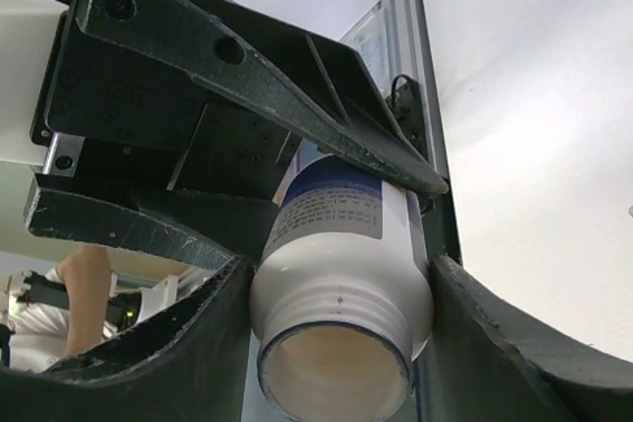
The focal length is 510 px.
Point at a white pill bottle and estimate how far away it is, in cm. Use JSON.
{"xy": [340, 294], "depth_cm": 11.5}
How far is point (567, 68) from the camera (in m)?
0.502
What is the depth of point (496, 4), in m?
0.615
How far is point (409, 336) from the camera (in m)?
0.119
